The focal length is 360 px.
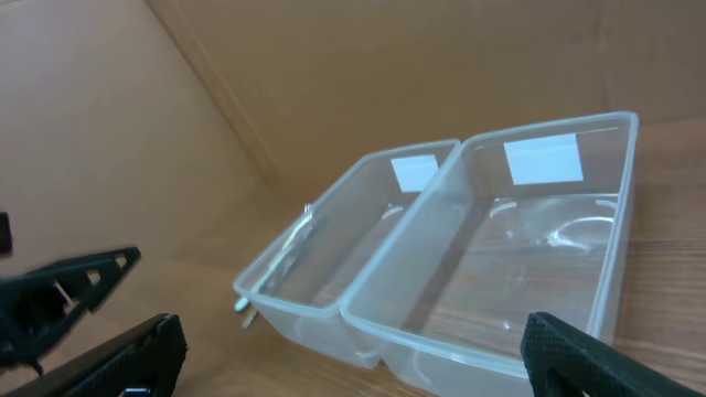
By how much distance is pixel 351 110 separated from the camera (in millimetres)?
790

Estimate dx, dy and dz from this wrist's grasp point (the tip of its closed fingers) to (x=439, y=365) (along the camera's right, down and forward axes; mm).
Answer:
(61, 80, 147)

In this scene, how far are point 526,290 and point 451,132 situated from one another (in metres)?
0.396

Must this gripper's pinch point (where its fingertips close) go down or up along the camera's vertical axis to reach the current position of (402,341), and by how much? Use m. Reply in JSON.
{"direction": "down", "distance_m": 0.066}

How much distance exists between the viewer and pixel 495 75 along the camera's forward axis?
0.580 m

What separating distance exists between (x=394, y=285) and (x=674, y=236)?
0.877 ft

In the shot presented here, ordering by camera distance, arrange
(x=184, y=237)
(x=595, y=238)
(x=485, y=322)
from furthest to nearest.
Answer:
(x=184, y=237), (x=595, y=238), (x=485, y=322)

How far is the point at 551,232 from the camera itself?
0.409 metres

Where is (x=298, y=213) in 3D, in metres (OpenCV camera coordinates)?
(-0.115, 0.036, 0.805)

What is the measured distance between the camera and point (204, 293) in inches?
26.25

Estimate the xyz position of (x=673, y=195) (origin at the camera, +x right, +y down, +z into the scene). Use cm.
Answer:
(34.4, -0.2, 37.6)

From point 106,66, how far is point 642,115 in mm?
1111

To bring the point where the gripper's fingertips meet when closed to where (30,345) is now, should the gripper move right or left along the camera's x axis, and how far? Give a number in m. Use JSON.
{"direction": "left", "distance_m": 0.249}

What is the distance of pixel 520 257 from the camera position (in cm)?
39.8

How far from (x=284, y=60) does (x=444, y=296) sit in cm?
63.9

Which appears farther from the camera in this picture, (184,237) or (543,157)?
(184,237)

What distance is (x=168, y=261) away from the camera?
91.3 centimetres

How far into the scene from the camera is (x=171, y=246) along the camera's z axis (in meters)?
0.998

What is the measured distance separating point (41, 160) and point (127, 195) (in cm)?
19.0

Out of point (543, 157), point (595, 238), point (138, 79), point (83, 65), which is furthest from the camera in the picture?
point (138, 79)

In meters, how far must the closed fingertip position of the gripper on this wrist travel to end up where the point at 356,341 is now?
0.249

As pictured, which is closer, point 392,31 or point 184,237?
point 392,31

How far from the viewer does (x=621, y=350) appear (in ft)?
0.893

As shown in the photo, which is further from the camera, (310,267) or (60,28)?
(60,28)

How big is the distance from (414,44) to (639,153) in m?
0.374

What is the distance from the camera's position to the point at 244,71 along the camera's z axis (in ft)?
2.964

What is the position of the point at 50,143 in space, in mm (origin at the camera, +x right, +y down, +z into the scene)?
(-696, -124, 823)
